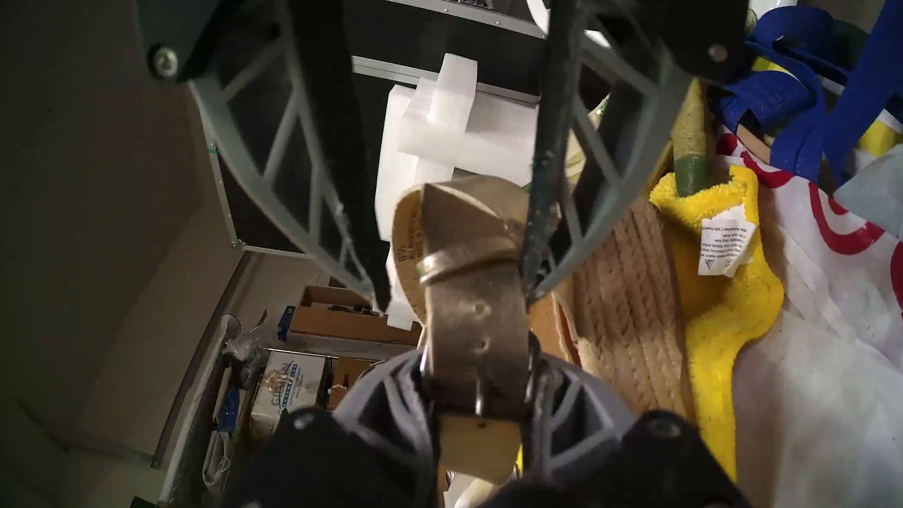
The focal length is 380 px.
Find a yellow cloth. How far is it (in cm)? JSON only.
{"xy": [726, 311], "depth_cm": 15.3}
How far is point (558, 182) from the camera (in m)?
0.076
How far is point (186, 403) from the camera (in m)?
2.031
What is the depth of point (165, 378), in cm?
212.6
